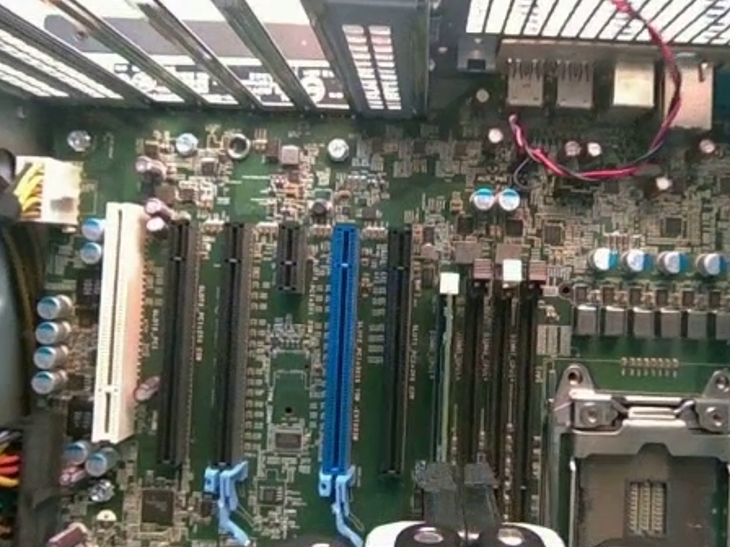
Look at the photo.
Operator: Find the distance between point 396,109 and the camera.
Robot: 23.3 cm
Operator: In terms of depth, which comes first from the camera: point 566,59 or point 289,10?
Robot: Point 289,10
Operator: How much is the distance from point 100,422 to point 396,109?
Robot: 15.5 cm
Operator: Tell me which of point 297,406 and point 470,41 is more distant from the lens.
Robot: Point 297,406
